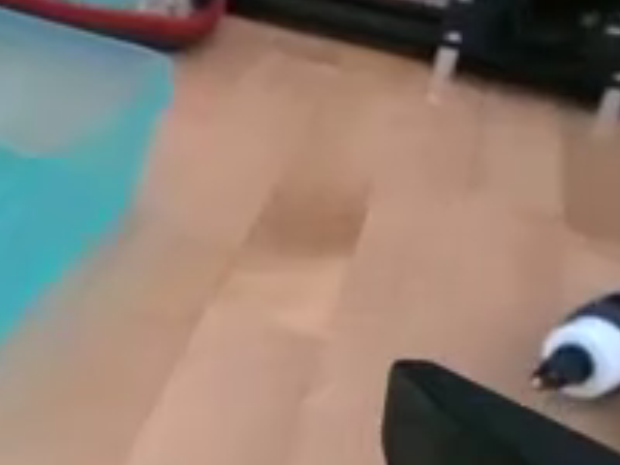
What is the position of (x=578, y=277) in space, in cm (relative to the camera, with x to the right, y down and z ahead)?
(12.0, 2.1, 50.5)

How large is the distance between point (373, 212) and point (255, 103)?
5.18 inches

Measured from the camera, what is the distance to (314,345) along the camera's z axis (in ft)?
1.32

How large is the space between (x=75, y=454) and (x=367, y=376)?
0.12 metres

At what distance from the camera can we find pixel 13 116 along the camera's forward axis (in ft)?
1.46

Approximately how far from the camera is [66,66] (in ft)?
1.42

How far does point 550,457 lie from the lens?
0.09m

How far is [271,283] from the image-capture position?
43.7 cm

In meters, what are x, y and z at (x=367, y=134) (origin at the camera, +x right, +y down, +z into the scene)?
(0.030, -0.056, 0.602)

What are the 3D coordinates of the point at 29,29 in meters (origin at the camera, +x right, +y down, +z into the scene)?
(-0.124, -0.091, 0.432)

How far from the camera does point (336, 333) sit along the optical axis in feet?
1.37

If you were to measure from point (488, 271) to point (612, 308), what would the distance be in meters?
0.08

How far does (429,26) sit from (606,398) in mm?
389

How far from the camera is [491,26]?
2.390 feet

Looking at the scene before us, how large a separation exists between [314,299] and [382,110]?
0.779 feet

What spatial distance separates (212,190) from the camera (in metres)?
0.50

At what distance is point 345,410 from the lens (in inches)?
14.70
